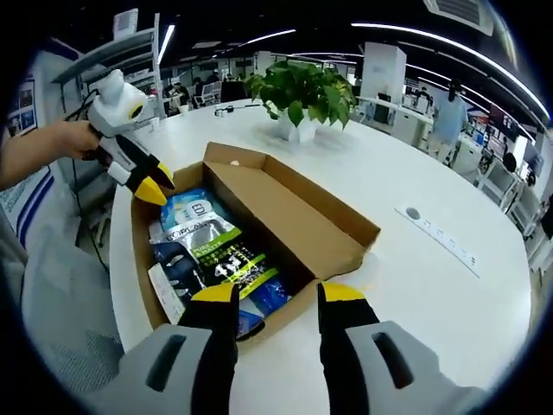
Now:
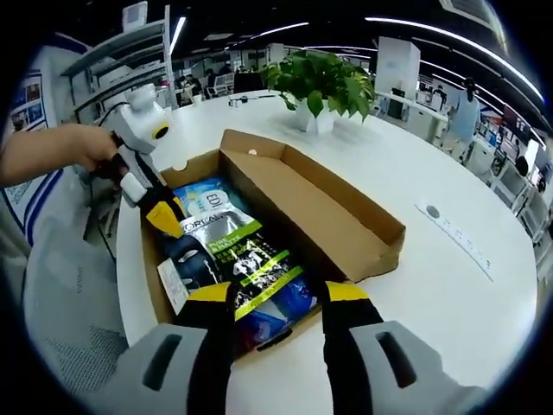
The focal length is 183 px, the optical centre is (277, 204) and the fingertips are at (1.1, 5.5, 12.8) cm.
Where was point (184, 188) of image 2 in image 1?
[171, 198]
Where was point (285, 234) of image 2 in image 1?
[262, 239]
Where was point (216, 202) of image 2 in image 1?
[201, 211]
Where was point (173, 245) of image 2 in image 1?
[161, 250]
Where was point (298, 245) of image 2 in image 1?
[275, 250]
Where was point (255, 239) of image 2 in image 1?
[235, 244]
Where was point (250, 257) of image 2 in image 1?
[230, 260]
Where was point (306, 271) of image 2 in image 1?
[281, 272]
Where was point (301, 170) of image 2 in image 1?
[281, 179]
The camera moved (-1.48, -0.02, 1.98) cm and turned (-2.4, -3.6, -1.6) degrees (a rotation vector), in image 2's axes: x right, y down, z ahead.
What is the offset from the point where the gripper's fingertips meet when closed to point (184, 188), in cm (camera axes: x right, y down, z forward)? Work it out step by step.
In image 1: (171, 198)
Lens distortion: too large to triangulate
Estimated depth ≈ 29.5 cm
Right of the camera ≈ -16.6 cm
Down from the camera ≈ -3.0 cm
From the fingertips = (right, down, depth) − fingertips = (-16.6, -3.0, 29.5) − (1.1, 5.5, 12.8) = (-17.7, -8.5, 16.7) cm
Would closing now pinch that exact spot? no
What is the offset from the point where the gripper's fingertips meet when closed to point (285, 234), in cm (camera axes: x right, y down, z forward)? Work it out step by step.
In image 1: (262, 239)
Lens distortion: too large to triangulate
Estimated depth ≈ 19.8 cm
Right of the camera = (x − centre x) × depth ÷ focal length = (285 − 277) × 19.8 ÷ 183 = 0.9 cm
Down from the camera = (y − centre y) × depth ÷ focal length = (234 − 204) × 19.8 ÷ 183 = 3.2 cm
From the fingertips = (right, down, depth) − fingertips = (0.9, 3.2, 19.8) − (1.1, 5.5, 12.8) = (-0.2, -2.3, 7.0) cm
Would closing now pinch that exact spot? no
